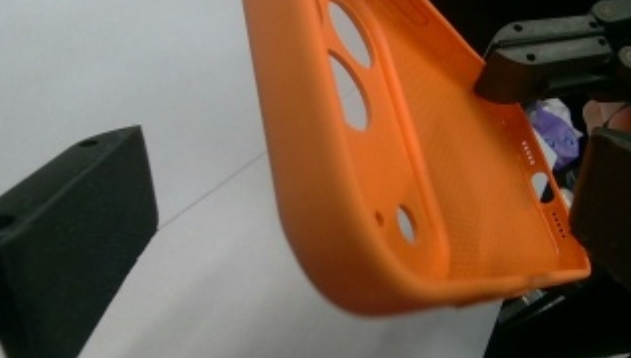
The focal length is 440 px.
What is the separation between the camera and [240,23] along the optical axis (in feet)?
1.009

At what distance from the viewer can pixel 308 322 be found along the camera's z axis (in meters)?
0.236

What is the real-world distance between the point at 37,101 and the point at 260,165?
11.5 cm

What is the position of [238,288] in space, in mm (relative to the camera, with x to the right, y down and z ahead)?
(-39, 56, 223)

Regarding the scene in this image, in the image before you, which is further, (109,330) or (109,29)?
(109,29)

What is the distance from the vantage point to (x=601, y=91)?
0.146m

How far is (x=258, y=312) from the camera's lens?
0.223 m

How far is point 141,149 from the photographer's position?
8.9 centimetres

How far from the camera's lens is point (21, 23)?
224mm

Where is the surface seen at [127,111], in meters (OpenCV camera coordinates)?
(-0.098, -0.035, 0.233)

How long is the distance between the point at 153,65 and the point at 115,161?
193 mm

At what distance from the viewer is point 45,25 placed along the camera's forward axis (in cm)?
23.0

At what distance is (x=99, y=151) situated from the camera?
0.078 m

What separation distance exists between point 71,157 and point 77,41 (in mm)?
192

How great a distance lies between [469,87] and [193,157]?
5.96 inches

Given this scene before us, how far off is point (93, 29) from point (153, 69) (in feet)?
0.120

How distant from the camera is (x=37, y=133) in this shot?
0.204 m

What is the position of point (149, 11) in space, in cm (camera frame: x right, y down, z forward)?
(-10.1, -10.2, 27.0)

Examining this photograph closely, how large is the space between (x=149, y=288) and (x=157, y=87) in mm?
113

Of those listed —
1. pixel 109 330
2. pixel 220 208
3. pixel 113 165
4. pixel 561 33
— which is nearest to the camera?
pixel 113 165

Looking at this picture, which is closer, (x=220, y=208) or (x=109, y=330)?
(x=109, y=330)

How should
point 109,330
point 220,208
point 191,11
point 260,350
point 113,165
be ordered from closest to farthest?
point 113,165 → point 109,330 → point 260,350 → point 220,208 → point 191,11

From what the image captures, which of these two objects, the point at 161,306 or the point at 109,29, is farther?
the point at 109,29
